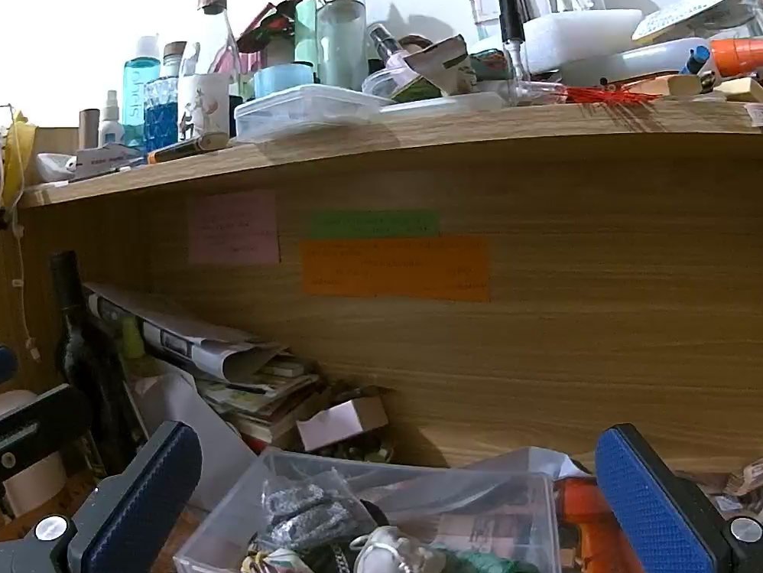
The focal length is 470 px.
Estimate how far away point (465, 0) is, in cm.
39.8
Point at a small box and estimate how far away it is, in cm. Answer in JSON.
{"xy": [355, 417], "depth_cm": 45.5}
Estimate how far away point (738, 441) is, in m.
0.377
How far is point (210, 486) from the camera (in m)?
0.421
